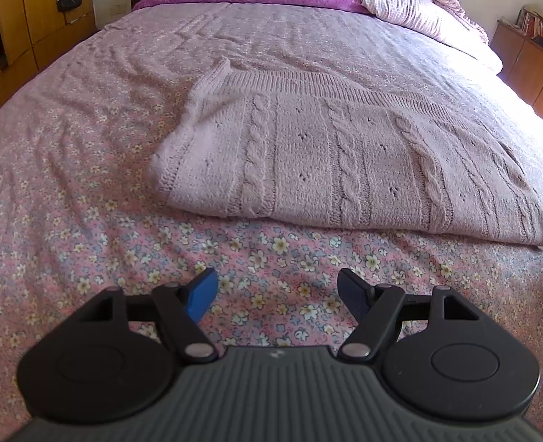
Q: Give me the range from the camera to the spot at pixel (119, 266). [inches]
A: ~6.4 inches.
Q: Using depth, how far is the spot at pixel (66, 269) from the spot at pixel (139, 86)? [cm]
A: ~28.1 centimetres.
